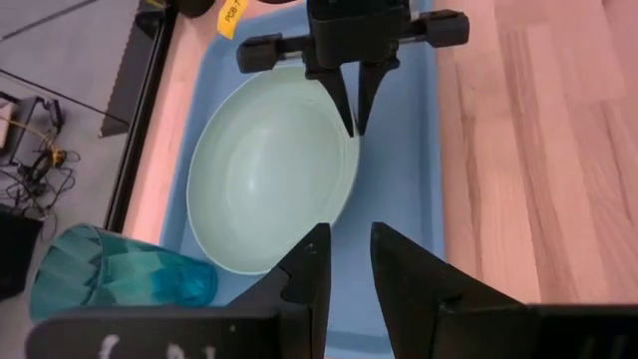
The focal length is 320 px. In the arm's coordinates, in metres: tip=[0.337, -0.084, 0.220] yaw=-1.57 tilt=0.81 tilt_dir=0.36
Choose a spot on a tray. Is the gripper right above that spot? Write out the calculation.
Tray: pixel (395, 198)
Going straight down, the gripper lands at: (417, 288)
Offset right in the picture ≈ -0.011 m
Offset up in the picture ≈ 0.090 m
Picture right, in the arm's axes = (cos(yaw), sin(yaw)) = (cos(-1.57), sin(-1.57)) = (0.001, -1.000)
Picture up, in the arm's axes = (-sin(yaw), cos(yaw)) = (1.000, 0.001)
Move = offset right × picture right + offset up × picture up = -0.011 × (0.001, -1.000) + 0.090 × (1.000, 0.001) = (0.090, 0.011) m
New position = tip + move = (0.337, -0.084) + (0.090, 0.011) = (0.427, -0.073) m
Length of the move = √(0.090² + 0.011²) = 0.091 m
Lined up (within 0.02 m)? 0.091 ≥ 0.02, so no
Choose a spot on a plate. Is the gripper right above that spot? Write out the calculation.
Plate: pixel (275, 163)
Going straight down, the gripper lands at: (417, 288)
Offset right in the picture ≈ -0.156 m
Offset up in the picture ≈ 0.158 m
Picture right, in the arm's axes = (cos(yaw), sin(yaw)) = (cos(-1.57), sin(-1.57)) = (0.001, -1.000)
Picture up, in the arm's axes = (-sin(yaw), cos(yaw)) = (1.000, 0.001)
Move = offset right × picture right + offset up × picture up = -0.156 × (0.001, -1.000) + 0.158 × (1.000, 0.001) = (0.158, 0.156) m
New position = tip + move = (0.337, -0.084) + (0.158, 0.156) = (0.495, 0.072) m
Length of the move = √(0.158² + 0.156²) = 0.222 m
Lined up (within 0.02 m)? 0.222 ≥ 0.02, so no
